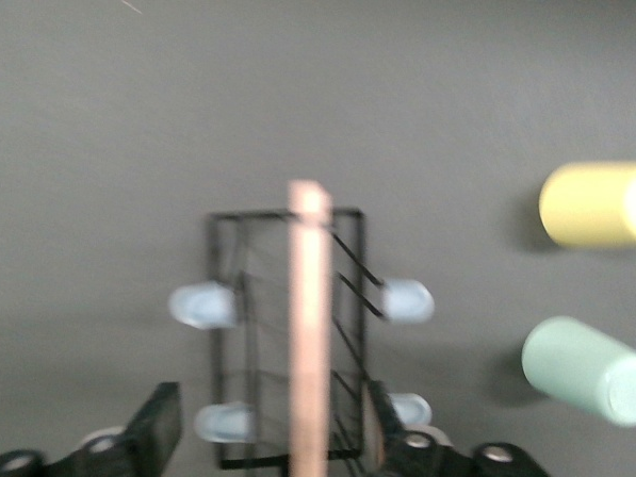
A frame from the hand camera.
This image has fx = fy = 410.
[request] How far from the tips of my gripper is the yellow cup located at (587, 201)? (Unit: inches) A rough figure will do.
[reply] Around 13 inches
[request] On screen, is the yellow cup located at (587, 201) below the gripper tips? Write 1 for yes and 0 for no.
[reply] 0
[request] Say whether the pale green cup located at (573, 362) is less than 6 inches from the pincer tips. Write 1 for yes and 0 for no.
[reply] 0
